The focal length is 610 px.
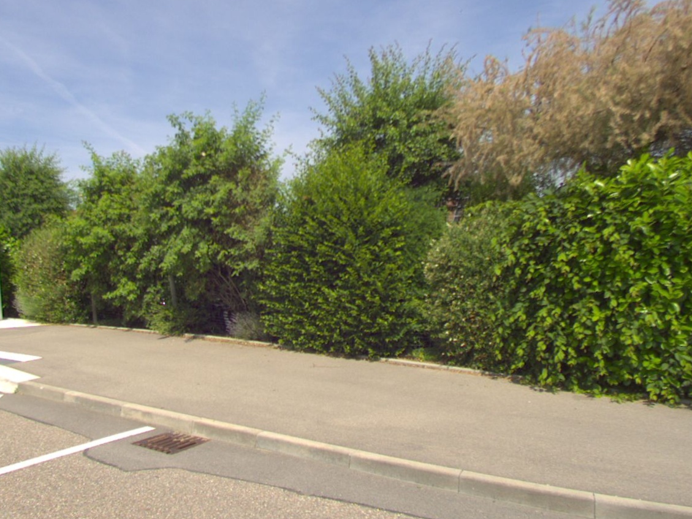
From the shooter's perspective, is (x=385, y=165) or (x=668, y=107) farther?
(x=385, y=165)

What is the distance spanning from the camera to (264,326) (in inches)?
368

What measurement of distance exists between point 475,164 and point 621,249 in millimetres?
2747

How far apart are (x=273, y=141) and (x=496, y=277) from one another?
14.5 ft

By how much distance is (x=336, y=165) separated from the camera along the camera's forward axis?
999cm

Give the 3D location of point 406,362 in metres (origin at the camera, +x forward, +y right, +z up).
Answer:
(7.85, 0.72, -1.25)

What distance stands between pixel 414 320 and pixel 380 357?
66cm

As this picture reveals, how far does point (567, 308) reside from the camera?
6.64 meters

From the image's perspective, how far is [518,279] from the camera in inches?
282

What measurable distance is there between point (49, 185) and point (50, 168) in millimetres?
702

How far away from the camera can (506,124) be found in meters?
8.41

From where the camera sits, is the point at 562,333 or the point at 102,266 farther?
the point at 102,266

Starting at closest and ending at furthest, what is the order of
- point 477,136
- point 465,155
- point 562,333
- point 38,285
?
point 562,333, point 465,155, point 477,136, point 38,285

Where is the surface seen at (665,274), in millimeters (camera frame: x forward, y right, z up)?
(6381, 2962, -139)

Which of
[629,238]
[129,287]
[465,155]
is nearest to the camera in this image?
[629,238]

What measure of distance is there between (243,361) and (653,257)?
4.65 meters

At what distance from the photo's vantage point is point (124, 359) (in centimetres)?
794

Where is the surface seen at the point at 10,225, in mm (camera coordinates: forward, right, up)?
(14660, -8655, 884)

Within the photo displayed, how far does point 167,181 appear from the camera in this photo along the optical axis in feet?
31.4

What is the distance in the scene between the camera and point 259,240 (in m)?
8.58

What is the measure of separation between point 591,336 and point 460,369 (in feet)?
4.90

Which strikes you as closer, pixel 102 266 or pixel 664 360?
pixel 664 360

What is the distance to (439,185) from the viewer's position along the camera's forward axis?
10052 millimetres
